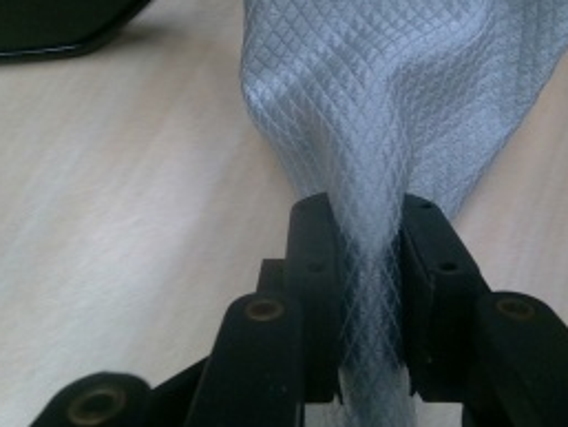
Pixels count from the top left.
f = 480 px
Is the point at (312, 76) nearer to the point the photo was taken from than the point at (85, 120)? yep
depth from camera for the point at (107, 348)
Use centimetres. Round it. 12
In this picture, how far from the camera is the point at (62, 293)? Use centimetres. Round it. 12
